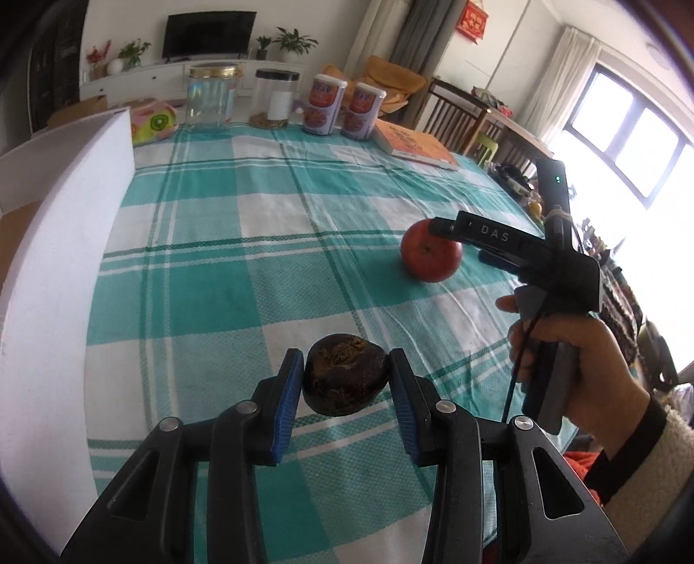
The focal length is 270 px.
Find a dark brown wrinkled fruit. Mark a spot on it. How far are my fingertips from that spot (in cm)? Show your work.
Where the fingertips would meet: at (343, 357), depth: about 13.1 cm
Dark brown wrinkled fruit: at (345, 372), depth: about 10.2 cm
Ahead = object depth - fingertip depth = 10.2 - 13.1 = -2.9 cm
Right of the fingertips: about 0.1 cm
Down from the fingertips: about -0.1 cm
Total distance = sqrt(ahead^2 + right^2 + down^2) = sqrt((-2.9)^2 + 0.1^2 + (-0.1)^2) = 2.9 cm
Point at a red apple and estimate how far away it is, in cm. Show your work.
Pixel: (432, 259)
Edges: (404, 234), (453, 273)
Apparent size = sqrt((453 - 404)^2 + (273 - 234)^2) = 63 px
Physical size: about 6.4 cm
Distance = focal length * physical size / apparent size = 270 * 6.4 / 63 = 27.4 cm
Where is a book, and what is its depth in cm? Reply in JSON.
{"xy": [398, 142], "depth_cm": 49.6}
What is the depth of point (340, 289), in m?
0.243
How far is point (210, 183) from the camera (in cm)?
28.6
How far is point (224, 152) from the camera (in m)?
0.337
